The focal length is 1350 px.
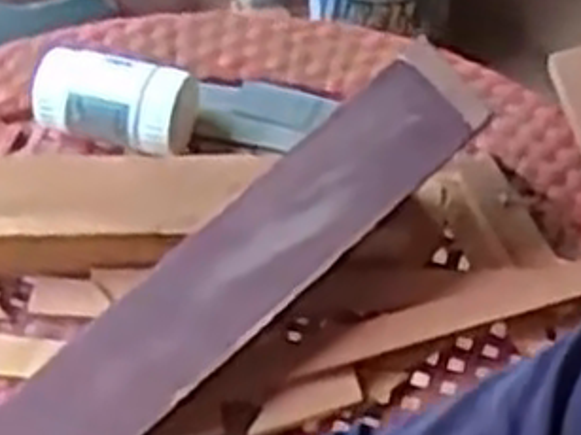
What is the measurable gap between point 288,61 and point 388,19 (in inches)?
29.17

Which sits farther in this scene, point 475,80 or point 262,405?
point 475,80

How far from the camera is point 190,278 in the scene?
64.4cm

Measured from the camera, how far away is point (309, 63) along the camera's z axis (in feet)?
2.481

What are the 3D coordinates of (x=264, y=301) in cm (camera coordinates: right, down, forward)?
(-1.2, 3.9, 63.9)

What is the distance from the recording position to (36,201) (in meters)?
0.680

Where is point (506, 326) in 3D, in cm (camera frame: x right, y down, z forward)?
(10.6, 5.4, 66.1)

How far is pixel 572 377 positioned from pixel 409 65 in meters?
0.274

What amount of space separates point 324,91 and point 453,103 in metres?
0.121

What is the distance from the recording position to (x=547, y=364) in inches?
16.38

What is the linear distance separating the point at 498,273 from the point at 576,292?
41mm

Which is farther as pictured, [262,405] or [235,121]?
[235,121]

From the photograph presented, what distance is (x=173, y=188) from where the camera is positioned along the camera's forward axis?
0.682 metres

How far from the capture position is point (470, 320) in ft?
2.155

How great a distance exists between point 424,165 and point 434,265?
6.7 centimetres

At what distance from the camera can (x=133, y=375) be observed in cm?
63.2

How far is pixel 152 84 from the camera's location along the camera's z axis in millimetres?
713

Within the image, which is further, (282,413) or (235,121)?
(235,121)

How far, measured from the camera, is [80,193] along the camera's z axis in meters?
0.683

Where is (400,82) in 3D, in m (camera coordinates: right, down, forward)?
(0.053, -0.065, 0.649)

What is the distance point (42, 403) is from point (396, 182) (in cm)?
19.0
